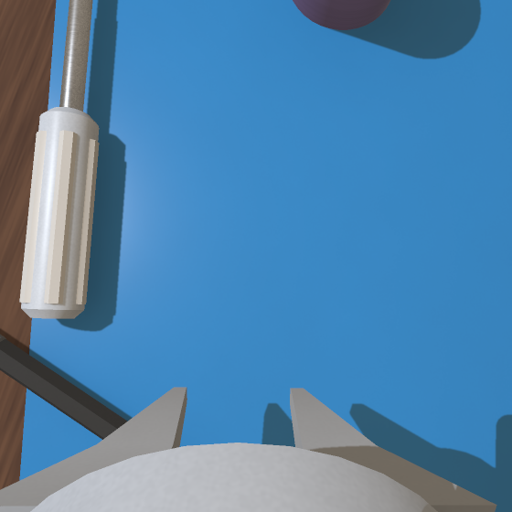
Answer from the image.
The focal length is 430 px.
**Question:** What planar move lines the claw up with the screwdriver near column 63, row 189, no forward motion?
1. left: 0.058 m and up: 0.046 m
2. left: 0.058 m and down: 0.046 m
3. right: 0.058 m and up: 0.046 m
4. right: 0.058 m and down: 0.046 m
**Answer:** 1

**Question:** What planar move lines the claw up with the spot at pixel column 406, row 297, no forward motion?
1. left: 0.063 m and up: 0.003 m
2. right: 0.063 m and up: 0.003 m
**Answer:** 2

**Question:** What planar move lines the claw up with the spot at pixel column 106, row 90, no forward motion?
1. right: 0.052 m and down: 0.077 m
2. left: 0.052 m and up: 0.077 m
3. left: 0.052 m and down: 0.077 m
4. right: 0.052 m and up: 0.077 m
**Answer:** 2

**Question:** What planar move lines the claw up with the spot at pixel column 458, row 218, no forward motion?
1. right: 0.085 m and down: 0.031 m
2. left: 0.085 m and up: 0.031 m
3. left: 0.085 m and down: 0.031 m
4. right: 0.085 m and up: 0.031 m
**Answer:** 4

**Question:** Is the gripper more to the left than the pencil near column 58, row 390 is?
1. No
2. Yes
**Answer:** 1

